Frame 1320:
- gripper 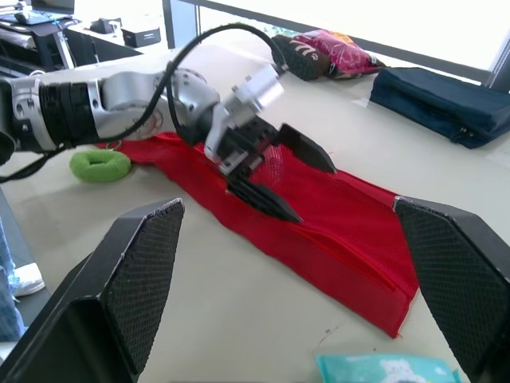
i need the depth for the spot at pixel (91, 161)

The z-distance from the camera to the spot at pixel (91, 161) is 15.5 inches.

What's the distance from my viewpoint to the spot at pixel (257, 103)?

The camera depth at the spot at pixel (257, 103) is 11.1 inches.

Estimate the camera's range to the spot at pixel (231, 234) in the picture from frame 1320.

The spot at pixel (231, 234) in the picture from frame 1320 has a depth from the camera of 12.9 inches.

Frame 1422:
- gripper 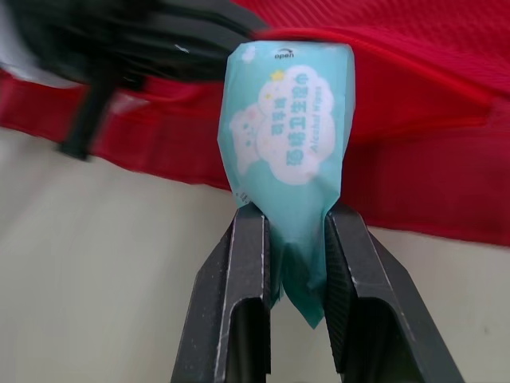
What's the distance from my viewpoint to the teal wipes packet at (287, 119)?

In camera coordinates, the teal wipes packet at (287, 119) has a depth of 3.3 inches.

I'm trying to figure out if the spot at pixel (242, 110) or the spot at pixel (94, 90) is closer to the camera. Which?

Of the spot at pixel (242, 110) and the spot at pixel (94, 90), the camera is closer to the spot at pixel (242, 110).

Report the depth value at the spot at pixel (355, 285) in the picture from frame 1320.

Relative to the camera, the spot at pixel (355, 285) in the picture from frame 1320 sits at a depth of 11.0 inches.

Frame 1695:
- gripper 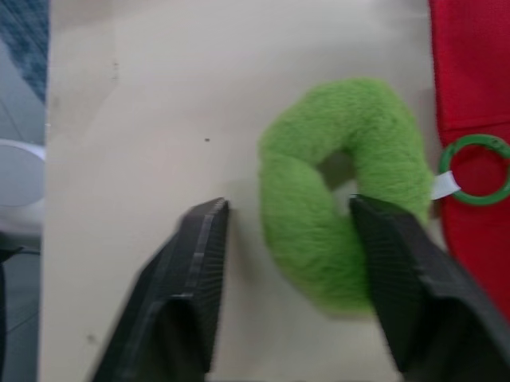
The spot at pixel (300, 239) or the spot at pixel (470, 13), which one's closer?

From the camera's viewpoint, the closer of the spot at pixel (470, 13) and the spot at pixel (300, 239) is the spot at pixel (300, 239).

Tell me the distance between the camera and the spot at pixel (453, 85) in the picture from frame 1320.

The photo places the spot at pixel (453, 85) in the picture from frame 1320 at a depth of 22.0 inches.

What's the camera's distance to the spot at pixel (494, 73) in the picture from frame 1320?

From the lens, the spot at pixel (494, 73) in the picture from frame 1320 is about 26.8 inches away.

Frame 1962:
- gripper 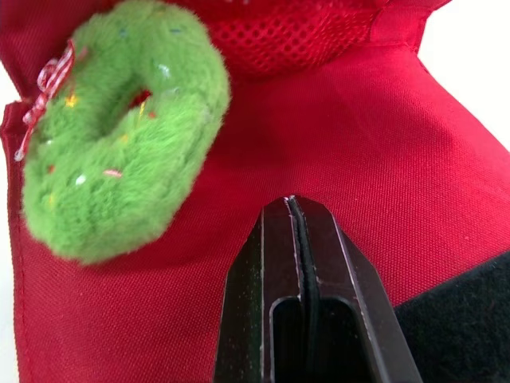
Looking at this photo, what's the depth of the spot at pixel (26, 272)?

The camera is separated from the spot at pixel (26, 272) by 3.5 inches.

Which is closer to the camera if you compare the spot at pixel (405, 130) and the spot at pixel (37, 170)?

The nearer to the camera, of the spot at pixel (405, 130) and the spot at pixel (37, 170), is the spot at pixel (37, 170).

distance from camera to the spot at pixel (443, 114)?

The spot at pixel (443, 114) sits 4.6 inches from the camera.

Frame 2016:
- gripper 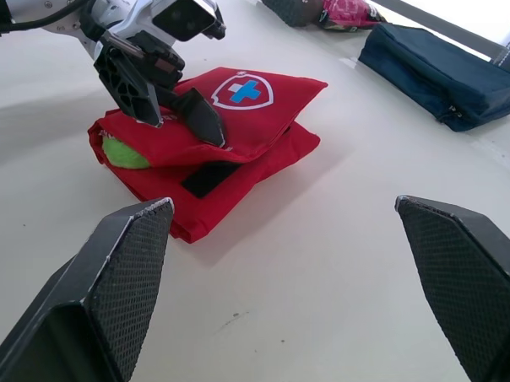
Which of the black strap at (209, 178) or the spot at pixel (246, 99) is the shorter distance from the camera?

From the camera's viewpoint, the closer of the black strap at (209, 178) and the spot at pixel (246, 99) is the black strap at (209, 178).

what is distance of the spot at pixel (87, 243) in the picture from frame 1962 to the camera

The camera sees the spot at pixel (87, 243) in the picture from frame 1962 at a depth of 2.8 inches.

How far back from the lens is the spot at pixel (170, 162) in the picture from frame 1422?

The z-distance from the camera to the spot at pixel (170, 162) in the picture from frame 1422 is 7.6 inches.

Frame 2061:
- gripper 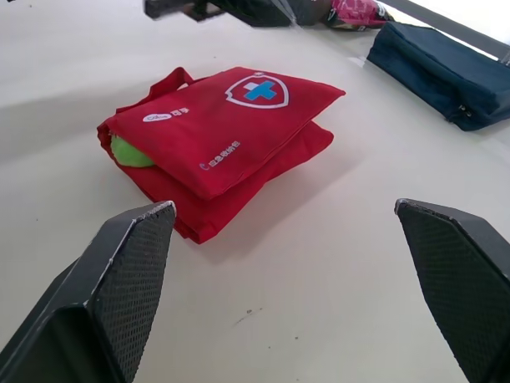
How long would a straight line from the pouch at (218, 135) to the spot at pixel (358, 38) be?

Going straight from the pouch at (218, 135) to the spot at pixel (358, 38) covers 17.8 inches.

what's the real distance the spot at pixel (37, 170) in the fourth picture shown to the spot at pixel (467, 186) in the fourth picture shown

A straight line from the spot at pixel (37, 170) in the fourth picture shown to the spot at pixel (467, 186) in the fourth picture shown would be 4.9 inches long.

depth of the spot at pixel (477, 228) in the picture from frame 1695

In camera coordinates, the spot at pixel (477, 228) in the picture from frame 1695 has a depth of 3.9 inches.

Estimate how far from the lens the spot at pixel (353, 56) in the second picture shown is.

In camera coordinates, the spot at pixel (353, 56) in the second picture shown has a depth of 3.9 inches.

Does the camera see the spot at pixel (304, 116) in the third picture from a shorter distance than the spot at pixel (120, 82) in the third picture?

yes

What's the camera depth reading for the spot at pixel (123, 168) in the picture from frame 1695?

The spot at pixel (123, 168) in the picture from frame 1695 has a depth from the camera of 4.4 inches.

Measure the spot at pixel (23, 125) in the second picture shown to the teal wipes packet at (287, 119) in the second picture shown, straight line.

A straight line from the spot at pixel (23, 125) in the second picture shown to the teal wipes packet at (287, 119) in the second picture shown would be 10.2 inches long.

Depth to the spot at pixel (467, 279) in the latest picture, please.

The photo places the spot at pixel (467, 279) in the latest picture at a depth of 2.7 inches.

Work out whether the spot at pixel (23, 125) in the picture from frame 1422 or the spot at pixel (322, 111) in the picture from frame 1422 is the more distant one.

Measured from the camera, the farther of the spot at pixel (23, 125) in the picture from frame 1422 and the spot at pixel (322, 111) in the picture from frame 1422 is the spot at pixel (23, 125) in the picture from frame 1422.

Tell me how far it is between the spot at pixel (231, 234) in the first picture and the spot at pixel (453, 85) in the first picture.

The real-world distance between the spot at pixel (231, 234) in the first picture and the spot at pixel (453, 85) in the first picture is approximately 20.0 inches.

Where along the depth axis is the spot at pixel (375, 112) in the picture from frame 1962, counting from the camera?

The spot at pixel (375, 112) in the picture from frame 1962 is at a depth of 4.6 inches.

